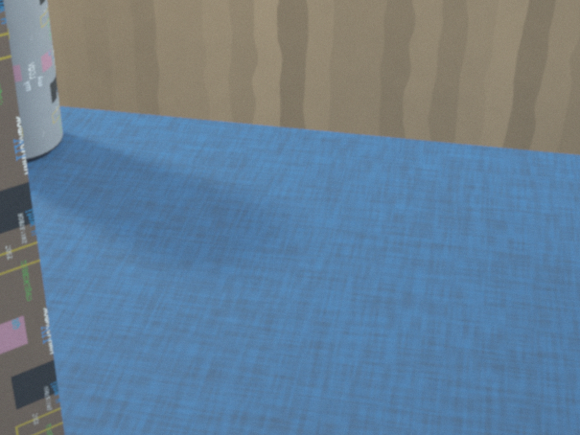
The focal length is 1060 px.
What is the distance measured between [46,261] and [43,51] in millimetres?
120

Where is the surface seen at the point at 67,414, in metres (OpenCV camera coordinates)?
(-0.086, 0.077, 0.409)

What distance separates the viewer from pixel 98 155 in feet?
1.898

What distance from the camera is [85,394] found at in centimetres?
41.8

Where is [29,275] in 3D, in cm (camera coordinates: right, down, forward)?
(-6.0, 1.3, 24.3)

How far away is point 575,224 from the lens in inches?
20.74

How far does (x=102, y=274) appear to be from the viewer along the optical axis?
19.14 inches

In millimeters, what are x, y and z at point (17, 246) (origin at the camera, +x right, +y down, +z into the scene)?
(-62, 7, 237)

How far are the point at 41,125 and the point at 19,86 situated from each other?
0.090ft

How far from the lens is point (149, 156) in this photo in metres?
0.578

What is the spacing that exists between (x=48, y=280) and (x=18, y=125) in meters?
0.268

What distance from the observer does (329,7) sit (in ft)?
2.673

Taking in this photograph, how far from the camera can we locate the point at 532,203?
54.3 cm

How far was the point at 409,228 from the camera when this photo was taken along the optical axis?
52.2cm

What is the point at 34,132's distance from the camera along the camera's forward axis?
1.838 ft
